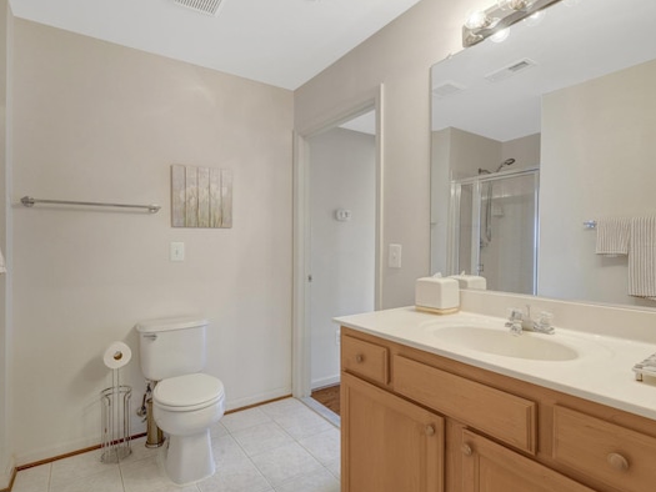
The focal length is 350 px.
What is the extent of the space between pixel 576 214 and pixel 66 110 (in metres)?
2.53

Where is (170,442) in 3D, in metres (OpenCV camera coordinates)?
(-0.82, 1.03, 1.80)

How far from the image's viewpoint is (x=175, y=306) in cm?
226

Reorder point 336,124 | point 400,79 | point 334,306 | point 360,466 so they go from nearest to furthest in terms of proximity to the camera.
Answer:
point 360,466 → point 400,79 → point 336,124 → point 334,306

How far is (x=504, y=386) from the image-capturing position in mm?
886

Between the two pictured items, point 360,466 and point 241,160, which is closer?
point 360,466

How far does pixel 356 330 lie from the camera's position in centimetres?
133

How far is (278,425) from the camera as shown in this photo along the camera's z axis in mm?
2303

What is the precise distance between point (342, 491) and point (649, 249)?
1.36 meters

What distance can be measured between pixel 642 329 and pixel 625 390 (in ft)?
1.65

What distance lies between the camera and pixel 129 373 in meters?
2.12

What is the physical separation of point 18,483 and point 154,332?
3.03 feet

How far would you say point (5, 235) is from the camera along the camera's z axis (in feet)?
5.65

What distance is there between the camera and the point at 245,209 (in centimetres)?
255

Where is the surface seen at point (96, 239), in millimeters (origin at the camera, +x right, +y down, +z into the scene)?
(-1354, -38, 2040)

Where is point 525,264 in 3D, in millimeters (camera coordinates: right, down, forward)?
(794, 75, 1427)

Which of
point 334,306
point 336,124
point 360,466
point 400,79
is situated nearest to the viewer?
point 360,466

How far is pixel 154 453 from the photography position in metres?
1.98

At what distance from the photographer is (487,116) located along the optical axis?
1565 mm

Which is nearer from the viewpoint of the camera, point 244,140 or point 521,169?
point 521,169

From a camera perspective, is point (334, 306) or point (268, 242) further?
point (334, 306)

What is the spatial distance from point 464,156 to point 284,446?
73.9 inches

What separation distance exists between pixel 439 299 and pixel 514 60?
1018 mm
